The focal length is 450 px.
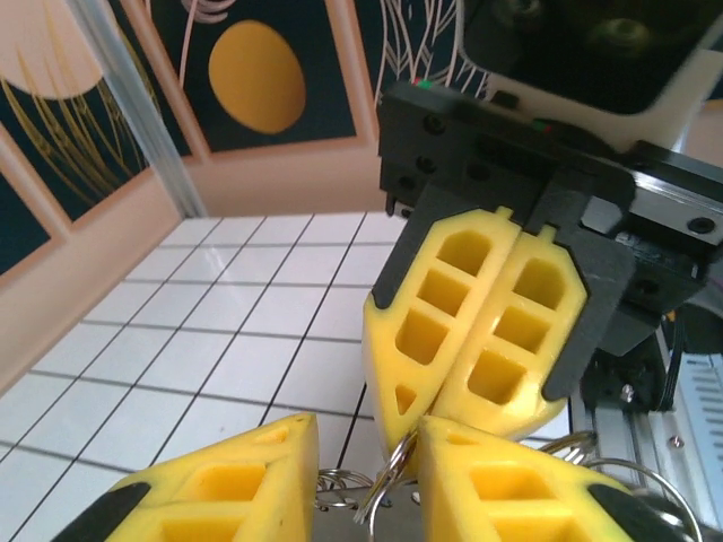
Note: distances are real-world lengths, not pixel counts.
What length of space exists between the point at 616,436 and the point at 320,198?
628 millimetres

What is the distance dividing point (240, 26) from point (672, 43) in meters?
0.752

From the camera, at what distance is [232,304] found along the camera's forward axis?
2.125ft

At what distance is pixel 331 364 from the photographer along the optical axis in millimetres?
513

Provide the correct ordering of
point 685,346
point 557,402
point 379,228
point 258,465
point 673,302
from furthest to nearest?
point 379,228 → point 685,346 → point 673,302 → point 557,402 → point 258,465

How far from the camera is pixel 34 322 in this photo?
26.61 inches

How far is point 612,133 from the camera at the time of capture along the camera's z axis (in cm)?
12.2

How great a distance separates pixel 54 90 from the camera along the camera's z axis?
2.316 feet

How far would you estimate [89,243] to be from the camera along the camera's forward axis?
2.499 ft

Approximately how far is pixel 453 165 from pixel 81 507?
0.504 m

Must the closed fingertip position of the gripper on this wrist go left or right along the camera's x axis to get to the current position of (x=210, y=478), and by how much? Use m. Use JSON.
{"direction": "left", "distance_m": 0.025}

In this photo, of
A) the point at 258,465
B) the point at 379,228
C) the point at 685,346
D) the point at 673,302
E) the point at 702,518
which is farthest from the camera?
the point at 379,228

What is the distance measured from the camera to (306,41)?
0.686 metres

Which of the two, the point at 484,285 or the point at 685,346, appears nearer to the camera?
the point at 484,285

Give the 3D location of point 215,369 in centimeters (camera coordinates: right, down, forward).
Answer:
(-17.7, 11.8, 54.9)

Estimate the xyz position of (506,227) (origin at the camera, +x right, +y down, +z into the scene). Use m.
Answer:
(0.036, -0.011, 0.108)

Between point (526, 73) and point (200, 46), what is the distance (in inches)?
30.63

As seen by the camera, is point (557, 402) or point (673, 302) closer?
point (557, 402)

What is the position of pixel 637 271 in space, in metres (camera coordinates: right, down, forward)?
(0.082, -0.001, 0.130)

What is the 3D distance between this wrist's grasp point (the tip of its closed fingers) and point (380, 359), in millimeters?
18

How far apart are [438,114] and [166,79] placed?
82.7 cm

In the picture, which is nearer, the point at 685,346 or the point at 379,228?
the point at 685,346

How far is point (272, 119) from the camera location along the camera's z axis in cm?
78.7

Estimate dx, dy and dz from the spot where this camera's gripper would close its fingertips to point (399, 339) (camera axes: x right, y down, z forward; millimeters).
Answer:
(8, -18, 15)

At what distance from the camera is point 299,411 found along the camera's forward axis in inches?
18.54

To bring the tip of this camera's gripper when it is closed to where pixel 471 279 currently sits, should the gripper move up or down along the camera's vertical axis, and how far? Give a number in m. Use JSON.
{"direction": "up", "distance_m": 0.033}

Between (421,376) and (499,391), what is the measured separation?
0.82 inches
